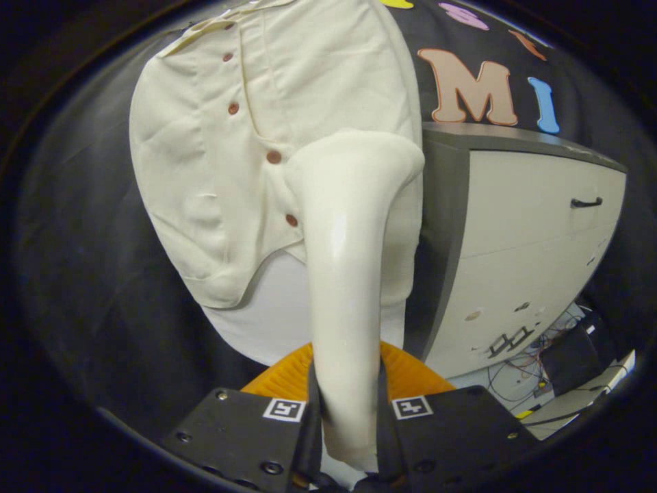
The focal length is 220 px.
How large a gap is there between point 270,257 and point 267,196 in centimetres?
8.4

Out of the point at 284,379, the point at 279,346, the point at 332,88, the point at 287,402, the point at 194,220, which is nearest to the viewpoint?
the point at 287,402

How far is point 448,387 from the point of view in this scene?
2.80 inches

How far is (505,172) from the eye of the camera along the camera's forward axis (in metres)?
0.161

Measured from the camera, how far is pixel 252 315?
0.316 metres

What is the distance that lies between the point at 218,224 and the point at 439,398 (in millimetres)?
271

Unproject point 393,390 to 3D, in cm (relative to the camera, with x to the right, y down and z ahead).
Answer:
(2.7, 7.3, 7.6)

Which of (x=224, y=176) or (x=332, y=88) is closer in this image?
(x=332, y=88)

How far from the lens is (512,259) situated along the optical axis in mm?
233

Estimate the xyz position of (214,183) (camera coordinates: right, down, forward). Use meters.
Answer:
(-0.128, -0.080, 0.219)

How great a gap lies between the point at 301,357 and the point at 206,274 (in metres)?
0.235

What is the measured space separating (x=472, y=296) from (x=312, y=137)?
0.326 metres

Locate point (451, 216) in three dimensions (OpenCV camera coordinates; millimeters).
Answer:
(126, -37, 206)

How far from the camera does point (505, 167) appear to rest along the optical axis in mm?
158

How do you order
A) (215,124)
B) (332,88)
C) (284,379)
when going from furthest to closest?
(215,124) > (332,88) > (284,379)

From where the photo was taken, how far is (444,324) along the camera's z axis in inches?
12.97

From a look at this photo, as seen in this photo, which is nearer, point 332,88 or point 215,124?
point 332,88

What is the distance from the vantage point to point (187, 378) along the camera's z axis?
35.5cm

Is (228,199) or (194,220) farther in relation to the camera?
(194,220)

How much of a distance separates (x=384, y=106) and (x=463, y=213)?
146mm

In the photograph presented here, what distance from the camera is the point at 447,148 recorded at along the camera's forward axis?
0.167m

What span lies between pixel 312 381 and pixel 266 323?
0.841 feet

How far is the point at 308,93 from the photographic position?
0.165m
